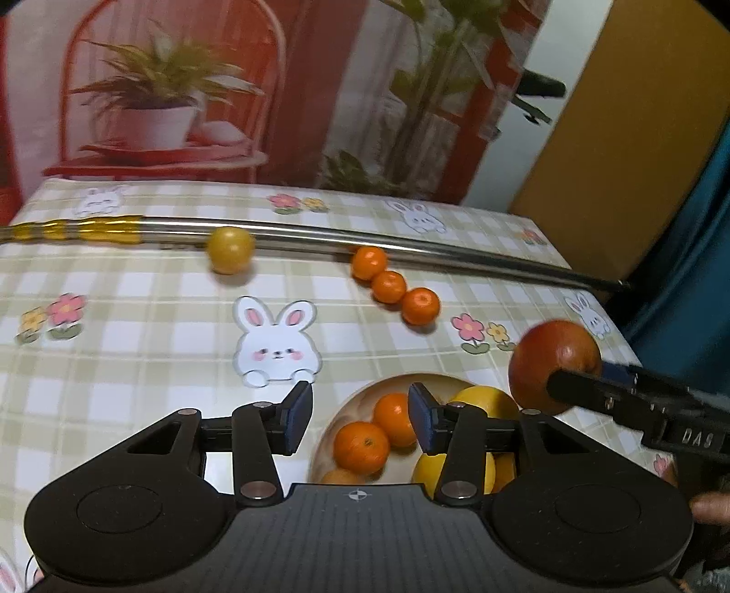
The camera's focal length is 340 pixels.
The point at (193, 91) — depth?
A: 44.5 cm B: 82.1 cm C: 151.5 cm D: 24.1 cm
A
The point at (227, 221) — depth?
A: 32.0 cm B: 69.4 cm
A
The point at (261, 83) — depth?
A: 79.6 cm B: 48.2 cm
B
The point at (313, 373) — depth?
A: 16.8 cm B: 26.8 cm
B
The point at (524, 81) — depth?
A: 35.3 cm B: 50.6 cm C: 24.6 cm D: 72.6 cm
D
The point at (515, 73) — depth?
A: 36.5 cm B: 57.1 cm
B
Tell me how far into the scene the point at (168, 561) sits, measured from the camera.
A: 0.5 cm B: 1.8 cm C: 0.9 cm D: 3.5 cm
D
